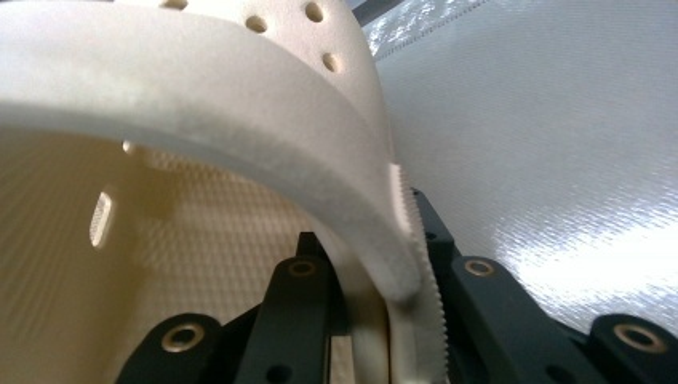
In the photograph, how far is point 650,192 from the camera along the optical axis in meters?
0.114

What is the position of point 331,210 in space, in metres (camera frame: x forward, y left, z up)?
(0.055, 0.001, -0.003)

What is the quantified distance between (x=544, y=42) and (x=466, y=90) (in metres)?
0.037

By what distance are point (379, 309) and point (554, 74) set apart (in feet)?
0.441

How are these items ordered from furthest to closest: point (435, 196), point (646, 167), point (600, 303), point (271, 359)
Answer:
point (435, 196) → point (646, 167) → point (600, 303) → point (271, 359)

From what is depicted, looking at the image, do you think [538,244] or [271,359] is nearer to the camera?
[271,359]

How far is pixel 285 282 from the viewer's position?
0.237 ft

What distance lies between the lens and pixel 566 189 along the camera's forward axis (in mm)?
128

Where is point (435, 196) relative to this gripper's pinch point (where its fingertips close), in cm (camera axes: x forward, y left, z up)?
(4.3, -3.5, 0.5)

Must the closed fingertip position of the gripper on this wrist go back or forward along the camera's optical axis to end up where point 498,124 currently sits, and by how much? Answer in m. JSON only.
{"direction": "forward", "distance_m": 0.040}

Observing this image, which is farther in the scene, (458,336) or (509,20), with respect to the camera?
(509,20)

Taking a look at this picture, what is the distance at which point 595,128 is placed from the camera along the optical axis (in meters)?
0.130

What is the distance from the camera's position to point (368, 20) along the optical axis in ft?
0.717

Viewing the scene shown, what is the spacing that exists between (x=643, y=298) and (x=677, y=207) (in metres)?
0.032

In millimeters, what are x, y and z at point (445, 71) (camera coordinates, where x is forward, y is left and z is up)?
(179, -55, 62)

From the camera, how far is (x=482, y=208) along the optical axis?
0.142 meters

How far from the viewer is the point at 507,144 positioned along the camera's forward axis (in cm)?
14.7

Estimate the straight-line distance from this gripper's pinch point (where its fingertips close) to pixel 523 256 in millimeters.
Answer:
64

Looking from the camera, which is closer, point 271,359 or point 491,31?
point 271,359

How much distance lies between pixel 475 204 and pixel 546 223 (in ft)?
0.086

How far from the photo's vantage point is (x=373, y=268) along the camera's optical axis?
5.9 centimetres

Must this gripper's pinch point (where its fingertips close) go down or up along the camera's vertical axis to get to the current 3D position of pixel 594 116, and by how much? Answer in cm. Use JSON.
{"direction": "up", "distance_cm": 3.5}

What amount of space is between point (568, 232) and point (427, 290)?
9.1cm

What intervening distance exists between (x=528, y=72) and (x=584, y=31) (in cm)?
2.6

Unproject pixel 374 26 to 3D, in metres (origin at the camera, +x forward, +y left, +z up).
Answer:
(0.216, -0.023, 0.103)

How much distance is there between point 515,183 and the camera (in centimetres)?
14.0

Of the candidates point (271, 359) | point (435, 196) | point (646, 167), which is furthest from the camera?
point (435, 196)
